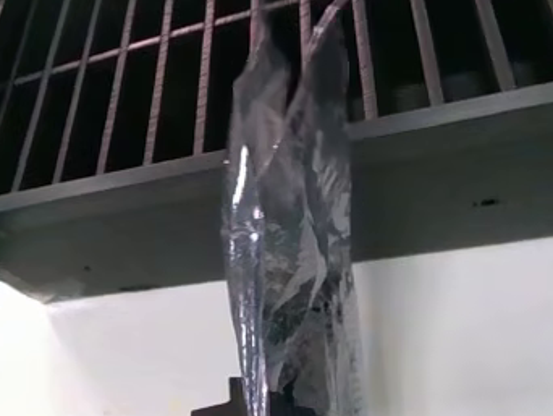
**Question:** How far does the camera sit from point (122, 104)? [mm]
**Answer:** Close to 490 mm.

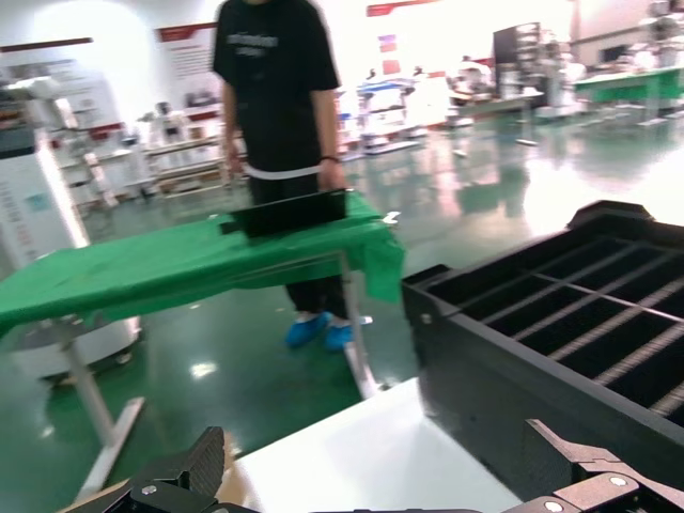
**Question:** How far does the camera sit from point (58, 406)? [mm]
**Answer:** Close to 2001 mm.

